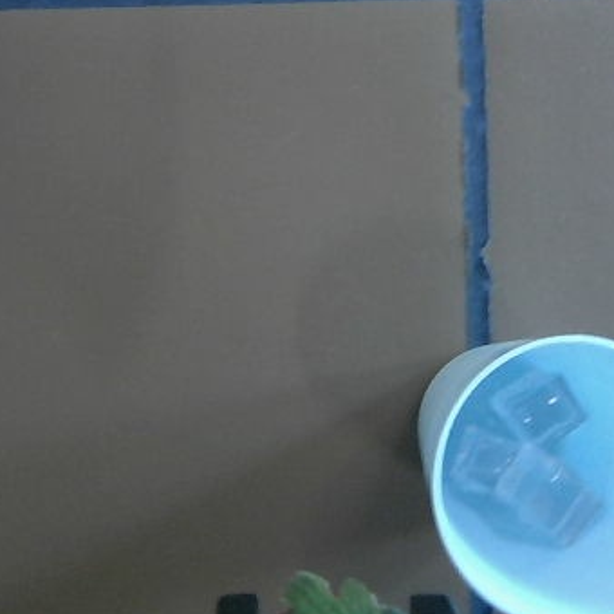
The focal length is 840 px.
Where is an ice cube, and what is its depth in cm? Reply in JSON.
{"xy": [539, 407], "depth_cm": 27.3}
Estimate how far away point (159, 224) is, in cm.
28.2
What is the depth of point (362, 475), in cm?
27.4
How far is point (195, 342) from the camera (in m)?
0.28
